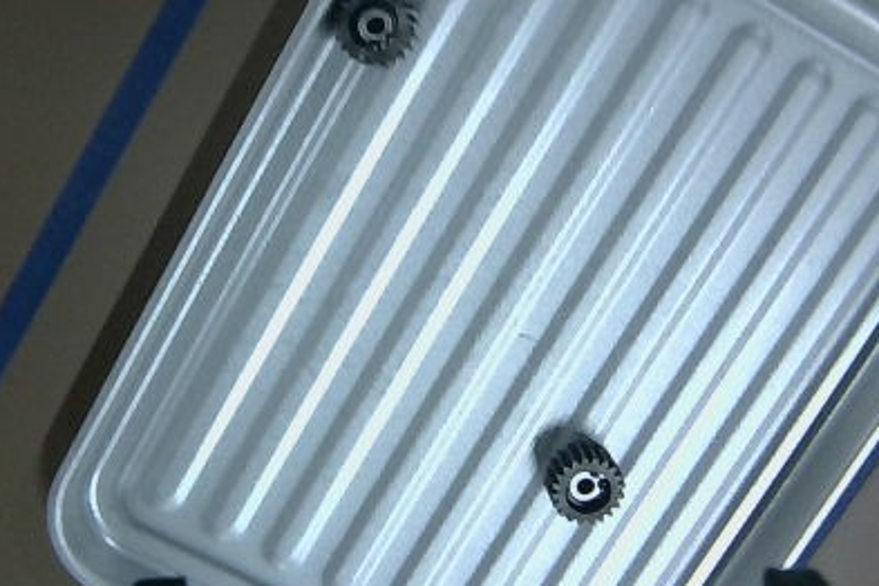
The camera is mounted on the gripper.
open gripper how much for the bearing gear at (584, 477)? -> approx. 2.3 centimeters
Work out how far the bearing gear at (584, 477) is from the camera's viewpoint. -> approx. 30.1 centimeters
